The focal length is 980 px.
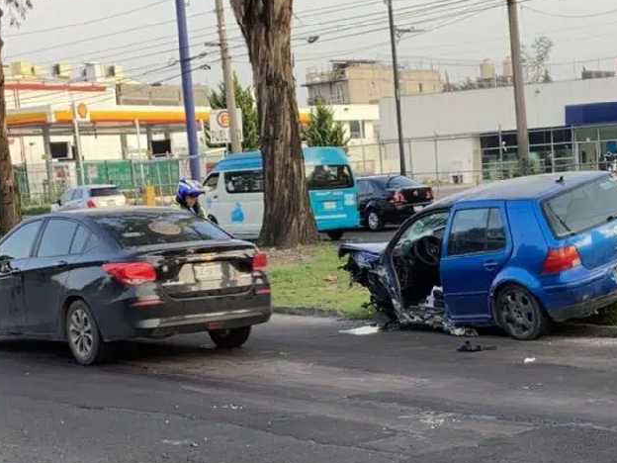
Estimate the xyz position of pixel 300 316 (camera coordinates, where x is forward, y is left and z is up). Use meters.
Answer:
(12.76, 0.11, -1.11)

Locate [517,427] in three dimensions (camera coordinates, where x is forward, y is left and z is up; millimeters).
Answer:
(6336, -1366, -1283)

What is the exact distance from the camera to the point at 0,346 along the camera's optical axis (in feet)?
38.6

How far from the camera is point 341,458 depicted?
5.95 m

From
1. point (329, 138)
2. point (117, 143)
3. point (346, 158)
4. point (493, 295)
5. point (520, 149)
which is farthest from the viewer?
point (117, 143)

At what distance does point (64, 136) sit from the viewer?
2870 inches

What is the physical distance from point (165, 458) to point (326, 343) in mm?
4324

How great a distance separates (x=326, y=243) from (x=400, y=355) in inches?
433

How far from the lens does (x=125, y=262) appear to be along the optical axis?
9.26m

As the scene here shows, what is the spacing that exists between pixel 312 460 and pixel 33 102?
235 ft

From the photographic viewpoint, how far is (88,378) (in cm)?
915

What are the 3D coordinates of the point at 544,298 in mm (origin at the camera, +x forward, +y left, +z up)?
(9155, -2227, -630)

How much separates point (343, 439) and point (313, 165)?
17574 mm

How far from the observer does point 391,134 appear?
67.8 metres

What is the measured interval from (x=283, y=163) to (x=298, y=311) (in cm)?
655

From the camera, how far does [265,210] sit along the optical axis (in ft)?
63.7

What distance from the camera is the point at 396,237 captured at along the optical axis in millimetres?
10929

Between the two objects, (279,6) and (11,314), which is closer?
(11,314)

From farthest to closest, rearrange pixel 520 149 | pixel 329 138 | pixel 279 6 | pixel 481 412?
pixel 329 138 > pixel 520 149 > pixel 279 6 > pixel 481 412

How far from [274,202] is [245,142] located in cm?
3794

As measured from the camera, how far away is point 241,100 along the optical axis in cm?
5846

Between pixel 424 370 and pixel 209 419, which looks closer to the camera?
pixel 209 419
